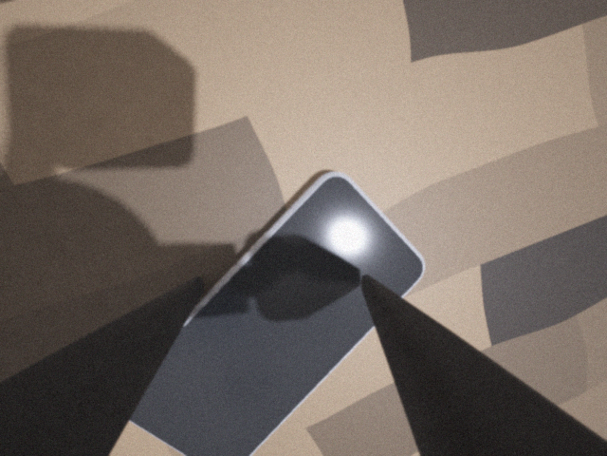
Depth to pixel <5, 187>, please. A rough figure will do. Answer in a sentence.
From the lens, pixel <5, 187> is about 100 mm away.
How far apart, point to point, are pixel <538, 318> and the phone at pixel <277, 323>? A rough figure will do. Answer in a sentence.
Pixel <538, 318> and the phone at pixel <277, 323> sit about 152 mm from each other.
The phone at pixel <277, 323> is how far from the camera? A rough figure will do. Answer in a sentence.
The distance between the lens and the phone at pixel <277, 323> is 117 mm.
What's the distance between pixel <188, 129> and pixel <233, 11>? A rough figure will do. Answer in a sentence.
The distance from pixel <188, 129> to pixel <233, 11> is 50 mm.
Estimate the distance between the camera and pixel <525, 45>. A rough figure will do. Answer in a sentence.
The z-distance from the camera to pixel <525, 45> is 124 mm.
What's the distance from my viewpoint to pixel <257, 218>? A rough figure will do. Answer in a sentence.
The camera is separated from pixel <257, 218> by 117 mm.
Distance from camera: which is greater, pixel <233, 11> or pixel <538, 318>? Answer in a sentence.
In this photo, of pixel <233, 11> and pixel <538, 318>, the more distant one is pixel <538, 318>.
How far does the camera sit from pixel <188, 129>? A rough figure will do. Answer in a sentence.
The depth of pixel <188, 129> is 107 mm.
